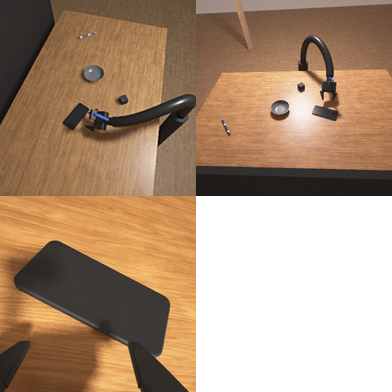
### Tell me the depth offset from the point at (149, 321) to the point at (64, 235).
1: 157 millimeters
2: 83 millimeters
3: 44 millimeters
3

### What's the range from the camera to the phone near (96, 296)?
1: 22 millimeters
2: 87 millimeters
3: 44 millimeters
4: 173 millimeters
4

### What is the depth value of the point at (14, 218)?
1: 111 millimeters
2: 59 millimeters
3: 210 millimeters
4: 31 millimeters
3

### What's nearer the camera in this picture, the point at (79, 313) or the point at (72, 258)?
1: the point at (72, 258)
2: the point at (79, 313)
2

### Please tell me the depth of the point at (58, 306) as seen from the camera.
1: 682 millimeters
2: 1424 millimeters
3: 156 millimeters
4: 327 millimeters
3

